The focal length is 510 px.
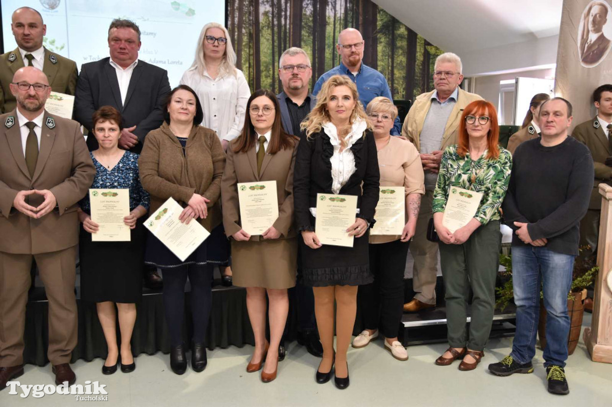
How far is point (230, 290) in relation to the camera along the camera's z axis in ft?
10.8

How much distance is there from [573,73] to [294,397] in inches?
135

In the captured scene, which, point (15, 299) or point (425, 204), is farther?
point (425, 204)

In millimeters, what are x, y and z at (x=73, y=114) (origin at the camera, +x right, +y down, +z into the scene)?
(-1479, -564, 3215)

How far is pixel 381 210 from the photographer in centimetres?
288

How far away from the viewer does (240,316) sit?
333 cm

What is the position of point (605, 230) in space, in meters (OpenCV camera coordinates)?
(1.80, 0.16, 3.03)

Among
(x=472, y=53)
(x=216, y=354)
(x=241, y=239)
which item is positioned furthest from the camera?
(x=472, y=53)

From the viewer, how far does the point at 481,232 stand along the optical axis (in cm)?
286

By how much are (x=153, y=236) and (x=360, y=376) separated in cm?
144

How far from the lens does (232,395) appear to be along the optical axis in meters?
2.73

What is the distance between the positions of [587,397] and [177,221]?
2398mm

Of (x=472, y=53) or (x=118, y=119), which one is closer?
(x=118, y=119)

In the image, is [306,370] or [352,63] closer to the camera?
[306,370]

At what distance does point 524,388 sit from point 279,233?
162 cm

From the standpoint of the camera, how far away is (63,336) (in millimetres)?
2830

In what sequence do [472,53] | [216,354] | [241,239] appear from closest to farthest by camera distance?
[241,239] → [216,354] → [472,53]

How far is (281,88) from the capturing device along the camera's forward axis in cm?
844

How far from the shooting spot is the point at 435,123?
11.0 feet

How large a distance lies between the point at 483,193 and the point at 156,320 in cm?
212

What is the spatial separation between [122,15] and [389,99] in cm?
540

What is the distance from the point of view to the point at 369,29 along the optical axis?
923cm

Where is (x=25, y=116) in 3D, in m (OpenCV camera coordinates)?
(-1.47, -0.46, 2.67)
